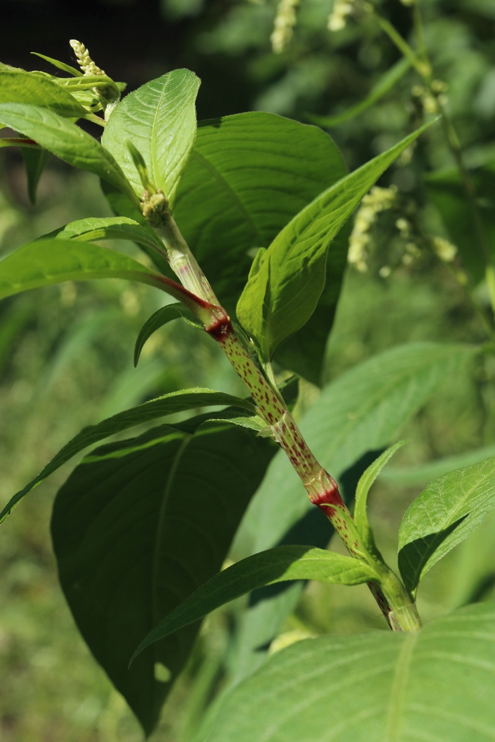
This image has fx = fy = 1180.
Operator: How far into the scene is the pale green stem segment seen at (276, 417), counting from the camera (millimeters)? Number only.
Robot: 338
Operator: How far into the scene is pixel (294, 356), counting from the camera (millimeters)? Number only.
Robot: 473
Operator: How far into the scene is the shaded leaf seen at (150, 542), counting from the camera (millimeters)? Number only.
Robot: 432
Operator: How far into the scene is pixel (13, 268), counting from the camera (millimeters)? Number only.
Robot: 295
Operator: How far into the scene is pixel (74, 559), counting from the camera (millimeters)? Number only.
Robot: 420
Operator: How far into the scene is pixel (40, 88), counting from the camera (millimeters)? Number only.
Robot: 346
